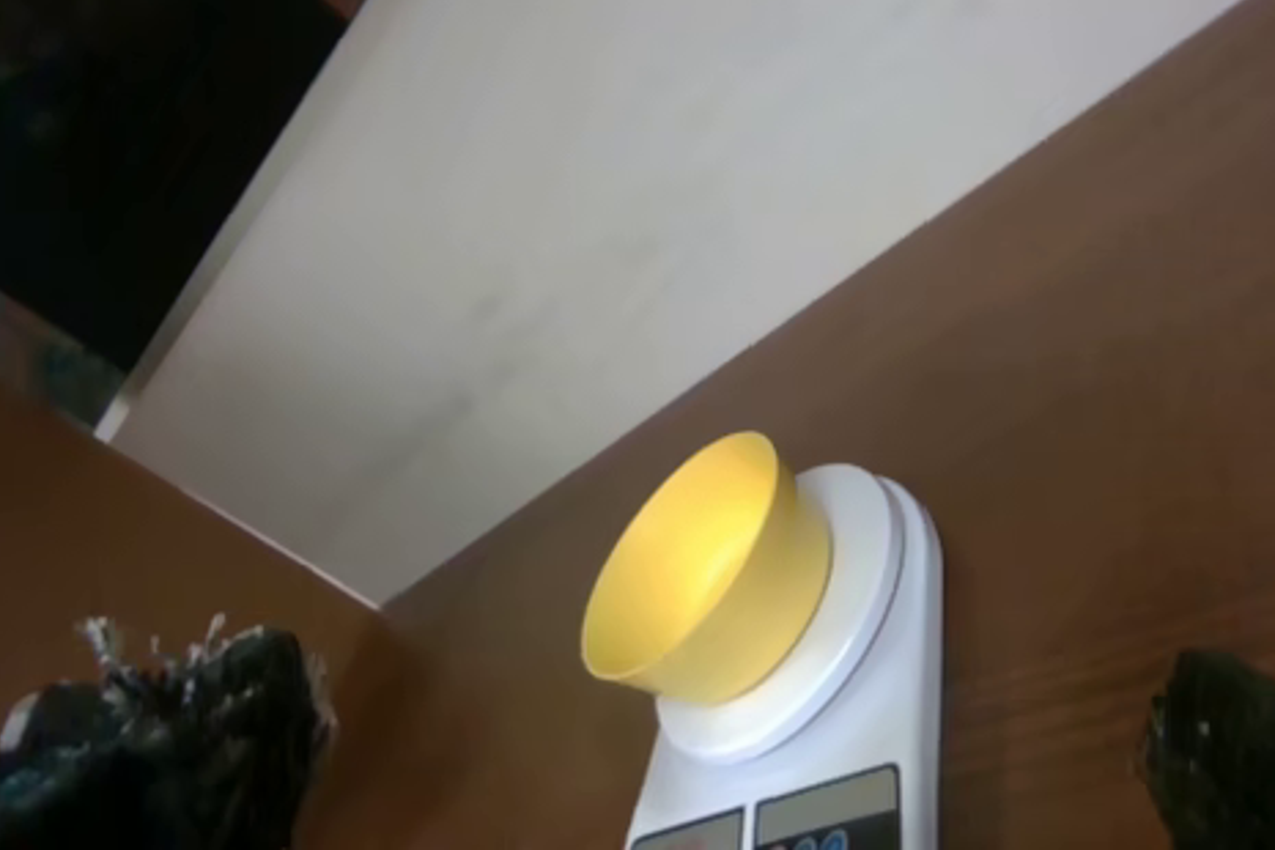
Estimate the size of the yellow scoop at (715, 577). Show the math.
True size ≈ 9.9 cm
Edge pixels: (633, 688), (791, 477)
Size in the image = √((791 − 633)² + (688 − 477)²) = 264 px
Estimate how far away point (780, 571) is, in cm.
33.3
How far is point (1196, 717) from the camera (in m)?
0.088
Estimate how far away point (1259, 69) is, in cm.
45.0
